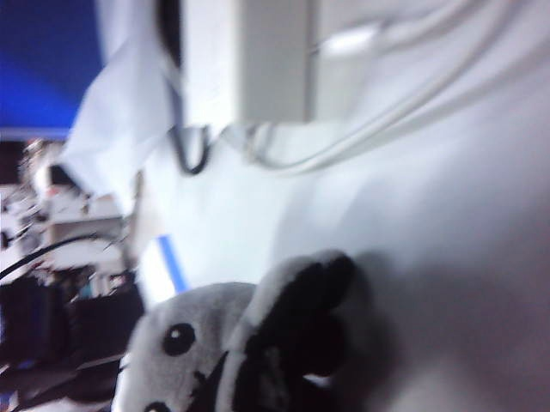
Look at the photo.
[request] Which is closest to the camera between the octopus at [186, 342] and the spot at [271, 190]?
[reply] The closer one is the octopus at [186, 342].
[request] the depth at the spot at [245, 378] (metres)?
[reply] Depth: 0.078 m.
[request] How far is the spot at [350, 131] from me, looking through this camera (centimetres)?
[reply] 12.2 cm or so.
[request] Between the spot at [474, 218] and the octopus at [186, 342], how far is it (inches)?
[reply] 3.1 in or so.
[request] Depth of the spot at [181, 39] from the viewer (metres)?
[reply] About 0.188 m from the camera.
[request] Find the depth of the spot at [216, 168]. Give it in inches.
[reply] Roughly 8.5 in from the viewpoint.
